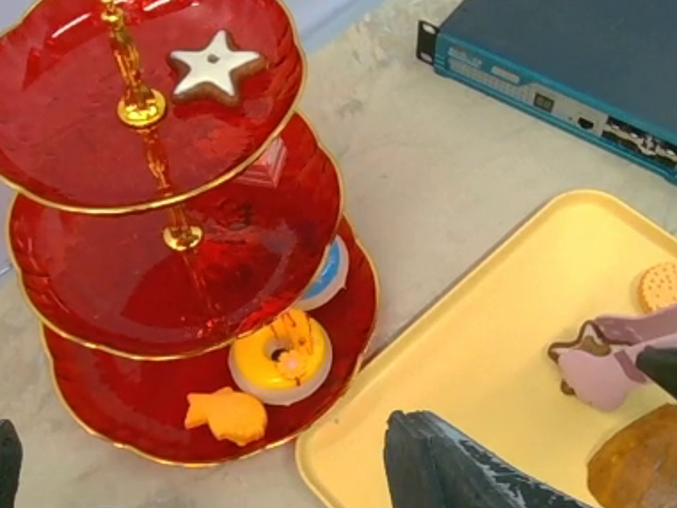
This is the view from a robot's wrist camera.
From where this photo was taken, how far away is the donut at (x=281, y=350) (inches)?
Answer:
approximately 20.0 inches
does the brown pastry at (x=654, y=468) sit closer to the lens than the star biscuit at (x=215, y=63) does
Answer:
no
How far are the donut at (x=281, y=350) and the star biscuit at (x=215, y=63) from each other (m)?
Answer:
approximately 0.211 metres
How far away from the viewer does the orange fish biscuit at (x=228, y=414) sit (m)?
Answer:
approximately 0.490 metres
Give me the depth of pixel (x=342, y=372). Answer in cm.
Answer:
approximately 50.8 centimetres
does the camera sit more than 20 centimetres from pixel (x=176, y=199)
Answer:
yes
